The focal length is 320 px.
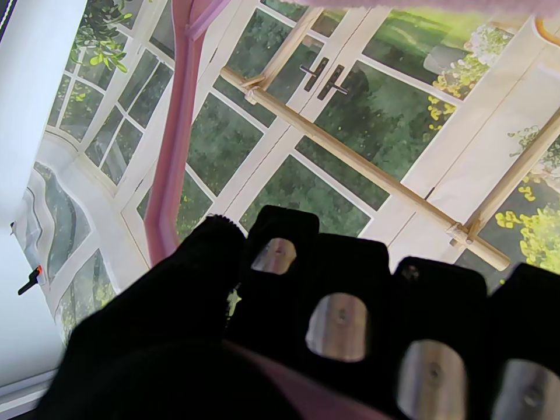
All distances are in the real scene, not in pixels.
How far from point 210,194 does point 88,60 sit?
0.658m

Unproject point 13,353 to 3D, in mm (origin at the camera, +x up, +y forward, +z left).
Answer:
(-632, 1481, 1167)

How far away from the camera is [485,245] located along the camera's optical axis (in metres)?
0.288

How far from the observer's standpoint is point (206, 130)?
77.8cm

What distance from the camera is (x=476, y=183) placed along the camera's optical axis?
0.444 m

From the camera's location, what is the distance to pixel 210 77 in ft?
2.614

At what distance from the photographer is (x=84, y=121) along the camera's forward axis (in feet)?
3.316

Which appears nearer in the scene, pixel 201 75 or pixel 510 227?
pixel 510 227

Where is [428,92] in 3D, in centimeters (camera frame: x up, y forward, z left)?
(19.2, 50.3, -24.3)

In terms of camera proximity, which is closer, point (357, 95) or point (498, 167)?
point (498, 167)

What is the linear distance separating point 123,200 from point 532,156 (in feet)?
2.812

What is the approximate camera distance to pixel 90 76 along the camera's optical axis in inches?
40.22

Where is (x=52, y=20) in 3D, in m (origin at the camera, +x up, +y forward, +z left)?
(0.528, 0.934, 0.634)

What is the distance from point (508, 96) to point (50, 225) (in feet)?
3.914

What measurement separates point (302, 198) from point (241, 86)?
0.265 metres

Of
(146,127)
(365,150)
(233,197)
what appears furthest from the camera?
(146,127)

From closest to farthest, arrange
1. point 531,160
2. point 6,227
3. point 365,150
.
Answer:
point 531,160 < point 365,150 < point 6,227

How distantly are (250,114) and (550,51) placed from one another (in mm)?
539

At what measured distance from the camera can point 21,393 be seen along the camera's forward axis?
5.205 feet

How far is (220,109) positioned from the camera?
2.515 ft

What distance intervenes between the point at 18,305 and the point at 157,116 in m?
1.098

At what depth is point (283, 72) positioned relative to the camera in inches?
26.90

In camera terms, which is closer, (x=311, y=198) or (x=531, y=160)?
(x=531, y=160)
